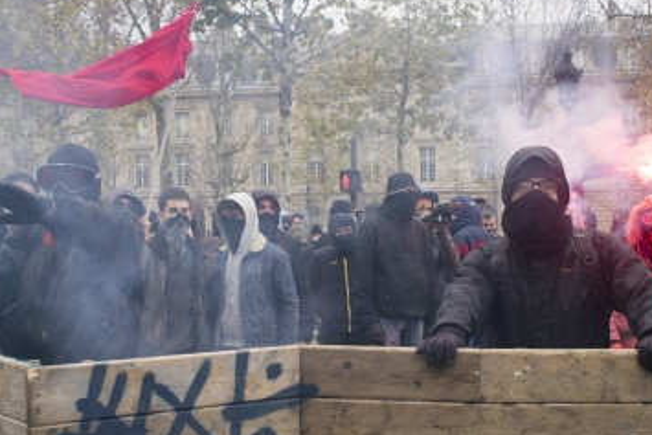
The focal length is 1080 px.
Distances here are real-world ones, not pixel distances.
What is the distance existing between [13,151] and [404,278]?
136 ft

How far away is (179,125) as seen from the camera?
213 ft

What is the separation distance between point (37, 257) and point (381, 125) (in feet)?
117

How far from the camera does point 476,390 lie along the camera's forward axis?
129 inches

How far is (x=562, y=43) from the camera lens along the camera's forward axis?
30182 millimetres

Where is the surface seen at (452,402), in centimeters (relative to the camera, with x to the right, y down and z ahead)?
(39, 57, 331)

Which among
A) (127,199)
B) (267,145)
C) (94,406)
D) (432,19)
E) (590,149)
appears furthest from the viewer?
(267,145)

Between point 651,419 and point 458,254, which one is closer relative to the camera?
point 651,419

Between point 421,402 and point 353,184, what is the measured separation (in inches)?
559

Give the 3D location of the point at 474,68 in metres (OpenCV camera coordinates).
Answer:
(4.62, -4.61, 33.77)

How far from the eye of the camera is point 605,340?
395cm

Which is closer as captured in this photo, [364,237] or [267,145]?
[364,237]

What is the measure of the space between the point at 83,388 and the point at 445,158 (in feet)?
183

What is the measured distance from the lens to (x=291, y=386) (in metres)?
3.49

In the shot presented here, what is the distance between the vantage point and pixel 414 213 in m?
8.33

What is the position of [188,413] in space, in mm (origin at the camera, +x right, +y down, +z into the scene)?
(-423, 603, 3309)

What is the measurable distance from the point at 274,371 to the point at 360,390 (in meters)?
0.28

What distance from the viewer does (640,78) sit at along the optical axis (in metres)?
32.6

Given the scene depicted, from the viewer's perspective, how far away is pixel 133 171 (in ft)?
220

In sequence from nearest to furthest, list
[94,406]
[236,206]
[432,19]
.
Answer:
[94,406] < [236,206] < [432,19]

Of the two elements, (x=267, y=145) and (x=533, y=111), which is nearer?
(x=533, y=111)

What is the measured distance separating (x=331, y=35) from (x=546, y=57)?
259 inches

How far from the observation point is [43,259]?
14.7 ft
